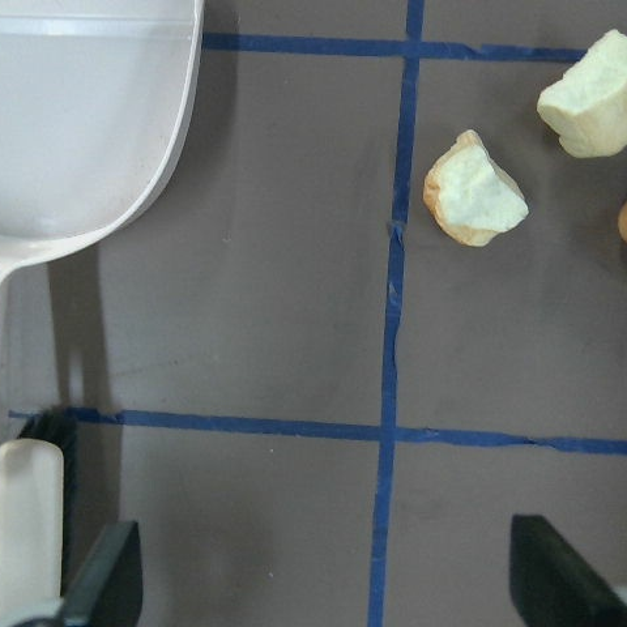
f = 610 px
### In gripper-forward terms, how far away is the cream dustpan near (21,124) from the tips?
Something like 23.8 centimeters.

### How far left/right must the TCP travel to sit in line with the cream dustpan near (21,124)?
Just about 17.2 centimeters to the left.

